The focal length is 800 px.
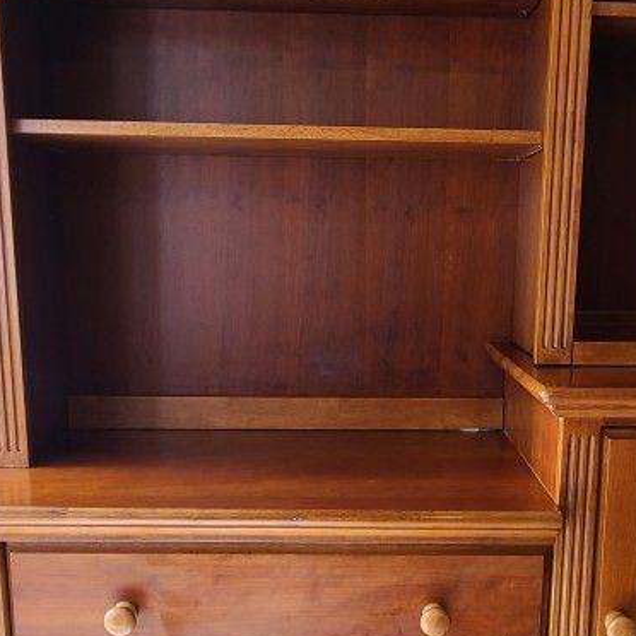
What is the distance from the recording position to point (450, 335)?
5.12ft

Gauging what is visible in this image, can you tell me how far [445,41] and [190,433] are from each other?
0.88 m

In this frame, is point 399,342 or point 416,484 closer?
point 416,484

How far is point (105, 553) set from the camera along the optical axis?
118 cm

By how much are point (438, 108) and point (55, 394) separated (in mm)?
877

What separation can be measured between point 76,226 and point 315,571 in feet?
2.66

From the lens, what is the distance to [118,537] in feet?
3.83

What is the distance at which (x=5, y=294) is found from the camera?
4.29ft

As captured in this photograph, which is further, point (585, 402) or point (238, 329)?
point (238, 329)

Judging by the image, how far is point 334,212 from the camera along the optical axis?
1557 millimetres

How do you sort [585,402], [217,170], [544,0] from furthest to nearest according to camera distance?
[217,170] → [544,0] → [585,402]

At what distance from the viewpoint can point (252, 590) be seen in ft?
3.85

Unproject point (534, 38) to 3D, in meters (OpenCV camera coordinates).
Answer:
(0.38, -0.49, 1.42)

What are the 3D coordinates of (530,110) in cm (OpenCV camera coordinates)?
(37, -36, 140)

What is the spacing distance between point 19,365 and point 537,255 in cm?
85

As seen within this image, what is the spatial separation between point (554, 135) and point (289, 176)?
0.52 meters

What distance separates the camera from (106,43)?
1.55 metres

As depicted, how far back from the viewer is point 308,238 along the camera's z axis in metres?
1.57

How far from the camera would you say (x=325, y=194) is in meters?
1.56

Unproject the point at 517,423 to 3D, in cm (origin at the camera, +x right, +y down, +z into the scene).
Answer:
(36, 19, 142)

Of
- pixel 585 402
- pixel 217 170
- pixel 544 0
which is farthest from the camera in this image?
pixel 217 170

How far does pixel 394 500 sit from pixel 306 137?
22.6 inches

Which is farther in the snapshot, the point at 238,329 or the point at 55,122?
the point at 238,329
